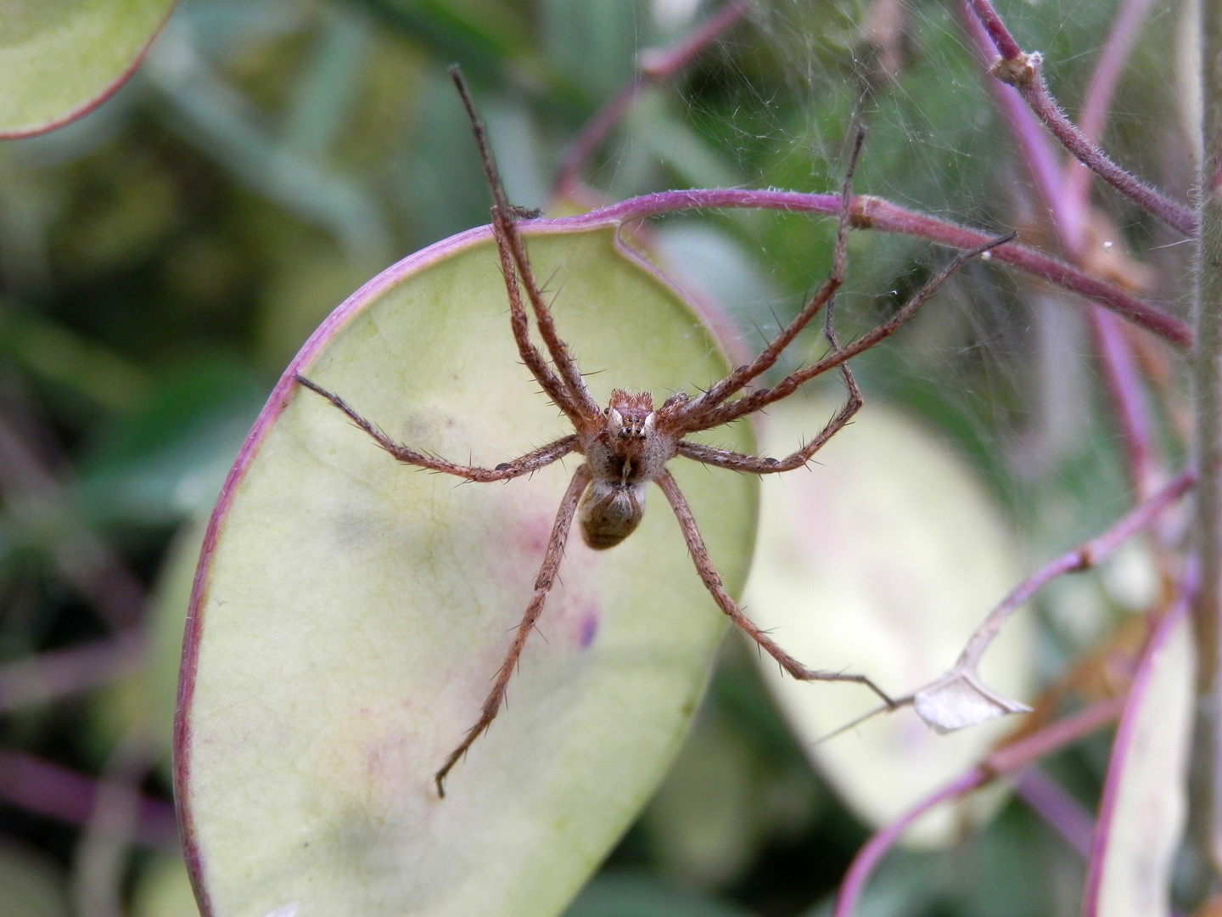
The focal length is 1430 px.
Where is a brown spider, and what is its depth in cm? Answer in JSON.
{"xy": [639, 430], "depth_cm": 8.7}
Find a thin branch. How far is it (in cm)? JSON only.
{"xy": [894, 222], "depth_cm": 7.2}
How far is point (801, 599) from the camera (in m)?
0.101
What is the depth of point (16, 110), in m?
0.069
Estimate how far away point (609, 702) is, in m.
0.076
